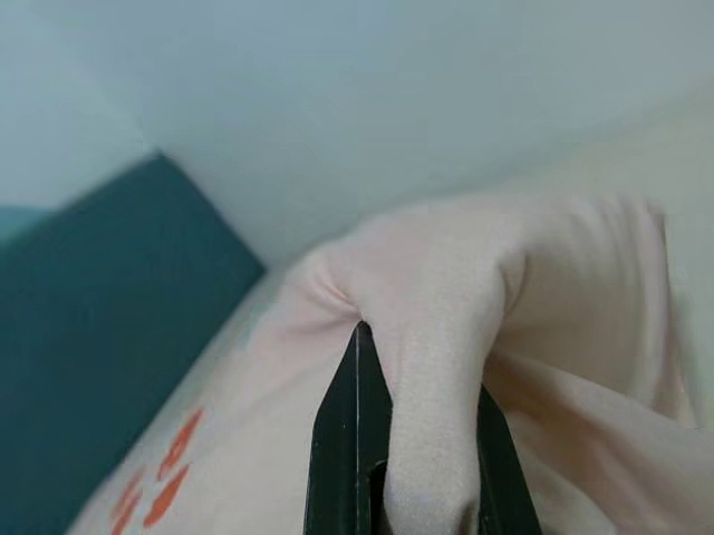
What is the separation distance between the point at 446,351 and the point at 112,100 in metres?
1.087

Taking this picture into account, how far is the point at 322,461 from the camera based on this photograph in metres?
0.064

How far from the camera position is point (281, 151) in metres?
0.899

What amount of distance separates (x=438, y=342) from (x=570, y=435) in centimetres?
5.5

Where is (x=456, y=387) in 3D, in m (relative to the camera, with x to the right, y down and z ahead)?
(0.015, 0.020, 0.070)

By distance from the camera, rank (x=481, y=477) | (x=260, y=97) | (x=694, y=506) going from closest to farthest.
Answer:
1. (x=481, y=477)
2. (x=694, y=506)
3. (x=260, y=97)

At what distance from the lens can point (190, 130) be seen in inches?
36.87

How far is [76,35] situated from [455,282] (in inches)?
42.86

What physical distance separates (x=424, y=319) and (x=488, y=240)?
0.025 meters

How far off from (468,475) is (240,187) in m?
0.973

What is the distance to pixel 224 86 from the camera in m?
0.863

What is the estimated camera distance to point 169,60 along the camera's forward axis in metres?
0.865

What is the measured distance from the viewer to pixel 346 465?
62 mm

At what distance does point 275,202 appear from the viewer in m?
0.973

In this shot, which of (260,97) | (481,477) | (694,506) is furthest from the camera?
(260,97)

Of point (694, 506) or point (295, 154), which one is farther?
point (295, 154)

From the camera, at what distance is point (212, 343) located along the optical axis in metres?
0.918

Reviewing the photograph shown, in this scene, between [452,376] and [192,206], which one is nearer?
[452,376]

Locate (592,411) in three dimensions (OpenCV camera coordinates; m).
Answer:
(0.054, 0.034, 0.102)

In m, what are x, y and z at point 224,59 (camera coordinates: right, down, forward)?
(-0.245, -0.374, 0.838)

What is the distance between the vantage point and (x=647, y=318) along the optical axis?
176 mm

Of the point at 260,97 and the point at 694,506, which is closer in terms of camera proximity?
the point at 694,506

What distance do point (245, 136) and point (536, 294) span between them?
881mm
